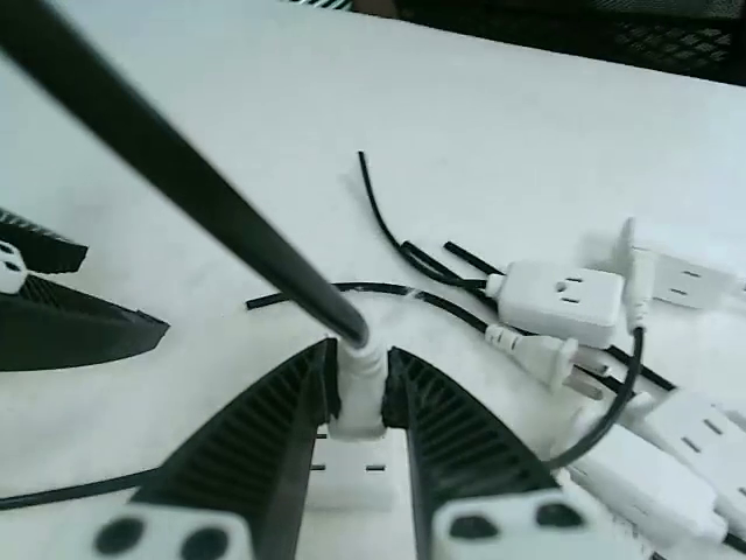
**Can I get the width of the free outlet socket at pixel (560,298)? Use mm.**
33

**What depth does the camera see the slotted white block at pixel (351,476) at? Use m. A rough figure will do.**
0.21

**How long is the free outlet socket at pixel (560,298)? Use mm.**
56

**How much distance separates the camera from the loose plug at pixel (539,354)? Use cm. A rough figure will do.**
22

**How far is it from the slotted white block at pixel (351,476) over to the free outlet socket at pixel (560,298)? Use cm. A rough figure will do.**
12

